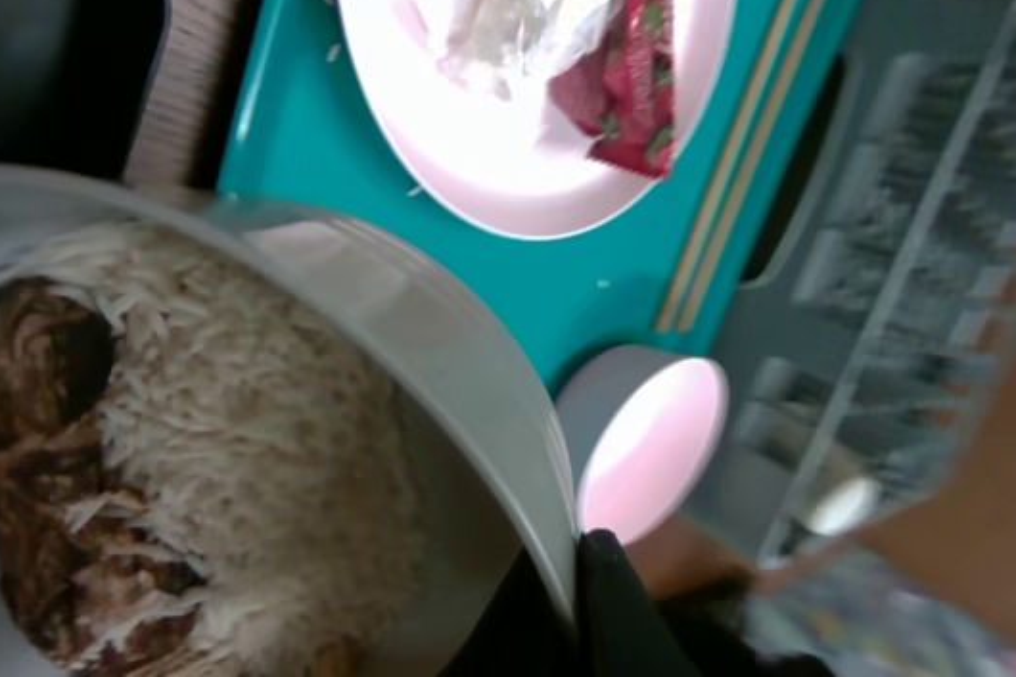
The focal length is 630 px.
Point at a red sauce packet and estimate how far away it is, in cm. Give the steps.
Location: (612, 93)
Opposite edges: (551, 82), (673, 82)
Span in pixels = 673 - 551 = 122 px
True span ~ 4.8 cm
Distance = focal length * true span / span in pixels = 630 * 4.8 / 122 = 24.8 cm
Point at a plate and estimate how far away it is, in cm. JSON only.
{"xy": [497, 160], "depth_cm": 24.6}
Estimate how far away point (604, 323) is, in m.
0.34
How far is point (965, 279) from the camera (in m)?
0.70
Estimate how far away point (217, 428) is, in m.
0.11
